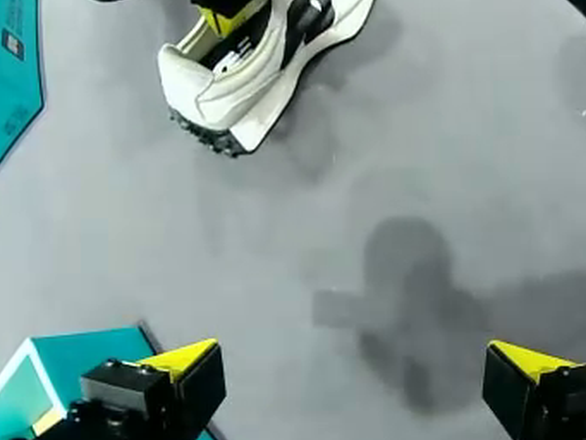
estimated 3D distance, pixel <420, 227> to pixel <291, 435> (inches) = 9
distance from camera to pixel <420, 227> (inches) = 11
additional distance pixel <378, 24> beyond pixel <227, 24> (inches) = 3
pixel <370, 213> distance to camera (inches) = 12
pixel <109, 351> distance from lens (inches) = 11
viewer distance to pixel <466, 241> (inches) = 11
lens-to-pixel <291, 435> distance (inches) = 11
